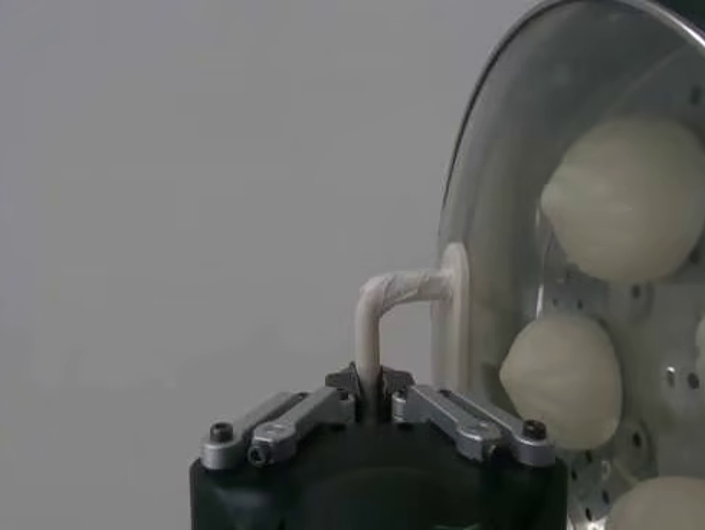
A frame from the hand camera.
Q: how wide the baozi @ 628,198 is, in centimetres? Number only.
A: 7
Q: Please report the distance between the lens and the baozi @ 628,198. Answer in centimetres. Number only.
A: 20
